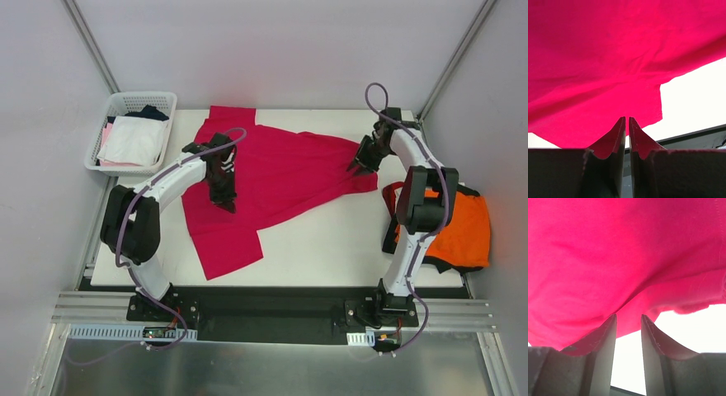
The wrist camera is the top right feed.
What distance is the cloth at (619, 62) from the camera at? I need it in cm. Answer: 19.2 cm
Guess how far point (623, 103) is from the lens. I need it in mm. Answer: 245 mm
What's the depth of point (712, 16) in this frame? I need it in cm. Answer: 17.9 cm
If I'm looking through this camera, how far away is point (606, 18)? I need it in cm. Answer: 15.5 cm
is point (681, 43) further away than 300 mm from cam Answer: No
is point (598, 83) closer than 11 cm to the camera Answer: No
